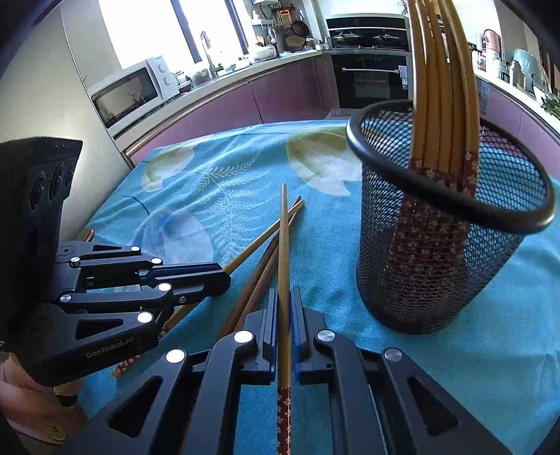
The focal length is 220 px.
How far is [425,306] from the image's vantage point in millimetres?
82

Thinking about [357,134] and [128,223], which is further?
[128,223]

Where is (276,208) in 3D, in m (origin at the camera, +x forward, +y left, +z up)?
(0.195, 0.003, 0.017)

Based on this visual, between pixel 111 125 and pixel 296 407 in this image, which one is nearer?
pixel 296 407

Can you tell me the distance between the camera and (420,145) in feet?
0.266

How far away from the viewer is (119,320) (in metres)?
0.073

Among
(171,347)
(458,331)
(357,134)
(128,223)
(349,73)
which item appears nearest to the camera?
(357,134)

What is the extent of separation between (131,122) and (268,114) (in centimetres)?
74.4

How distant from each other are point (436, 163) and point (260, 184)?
0.176 metres

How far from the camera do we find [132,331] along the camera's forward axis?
70mm

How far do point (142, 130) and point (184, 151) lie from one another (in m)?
0.361

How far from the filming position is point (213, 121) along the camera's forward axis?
0.791m

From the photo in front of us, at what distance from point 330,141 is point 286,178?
0.077 m

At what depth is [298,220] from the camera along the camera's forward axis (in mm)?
178

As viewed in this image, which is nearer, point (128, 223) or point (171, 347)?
point (171, 347)

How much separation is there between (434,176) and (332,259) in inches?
3.44

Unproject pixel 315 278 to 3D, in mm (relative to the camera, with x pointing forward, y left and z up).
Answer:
(139, -23, -33)

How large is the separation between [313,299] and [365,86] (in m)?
2.333

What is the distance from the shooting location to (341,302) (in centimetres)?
12.2

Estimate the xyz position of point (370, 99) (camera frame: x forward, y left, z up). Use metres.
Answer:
(1.819, -0.919, 1.331)

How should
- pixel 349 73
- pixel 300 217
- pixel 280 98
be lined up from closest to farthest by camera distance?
pixel 300 217
pixel 280 98
pixel 349 73

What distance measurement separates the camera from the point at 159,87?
67.7 centimetres

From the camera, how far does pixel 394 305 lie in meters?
0.095
